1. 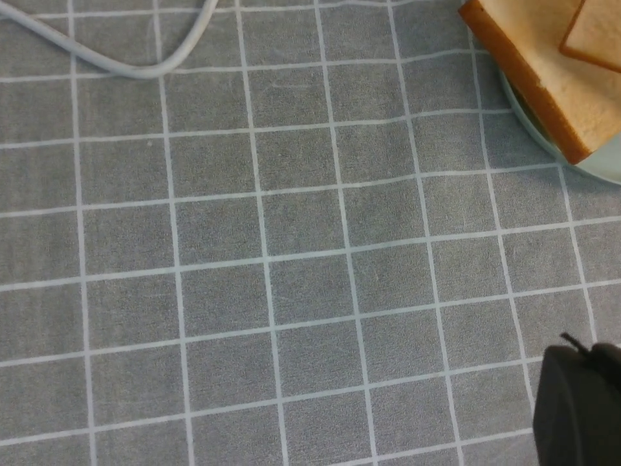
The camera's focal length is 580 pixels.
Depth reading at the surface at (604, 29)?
It's roughly 30.5 cm from the lens.
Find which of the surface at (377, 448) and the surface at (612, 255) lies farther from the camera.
The surface at (612, 255) is further.
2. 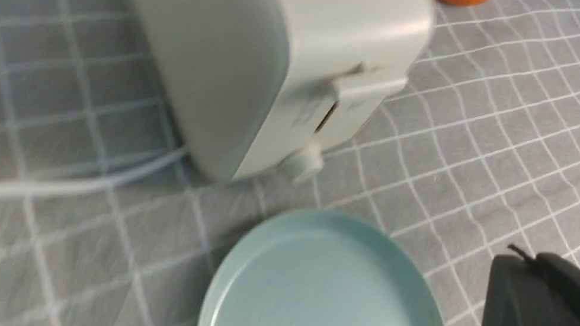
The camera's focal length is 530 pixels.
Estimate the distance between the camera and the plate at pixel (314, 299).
I'd say 40.1 cm.
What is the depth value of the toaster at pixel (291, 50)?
About 24.4 cm from the camera.
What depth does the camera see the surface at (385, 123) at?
Depth: 52.3 cm.
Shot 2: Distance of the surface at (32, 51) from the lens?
About 37.8 cm.
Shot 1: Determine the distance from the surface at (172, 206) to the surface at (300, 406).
My estimate is 13.0 cm.
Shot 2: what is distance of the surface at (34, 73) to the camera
Close to 37.1 cm.
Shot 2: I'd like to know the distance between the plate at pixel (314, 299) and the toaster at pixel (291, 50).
About 22.0 cm apart.
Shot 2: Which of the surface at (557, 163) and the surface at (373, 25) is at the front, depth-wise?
Pretty sure it's the surface at (373, 25).
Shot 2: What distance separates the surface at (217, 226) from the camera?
It's roughly 39.6 cm from the lens.
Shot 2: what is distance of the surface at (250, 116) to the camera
Its depth is about 29.3 cm.
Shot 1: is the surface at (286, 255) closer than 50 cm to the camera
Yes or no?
yes
